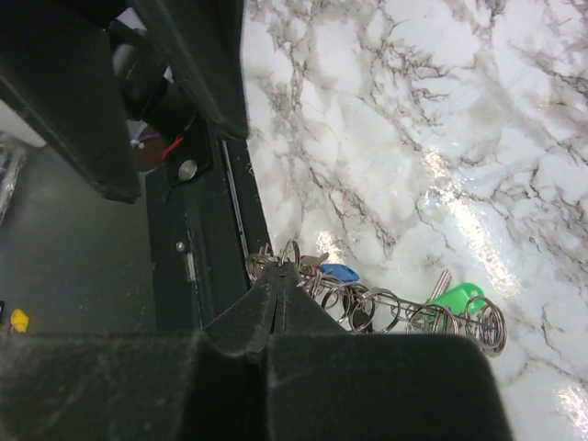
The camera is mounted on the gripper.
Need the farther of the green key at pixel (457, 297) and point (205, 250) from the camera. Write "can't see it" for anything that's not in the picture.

Point (205, 250).

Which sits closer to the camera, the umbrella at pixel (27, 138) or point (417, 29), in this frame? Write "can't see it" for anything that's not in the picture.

can't see it

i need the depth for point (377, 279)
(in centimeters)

31.7 centimetres.

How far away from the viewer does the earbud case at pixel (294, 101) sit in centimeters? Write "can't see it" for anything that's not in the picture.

can't see it

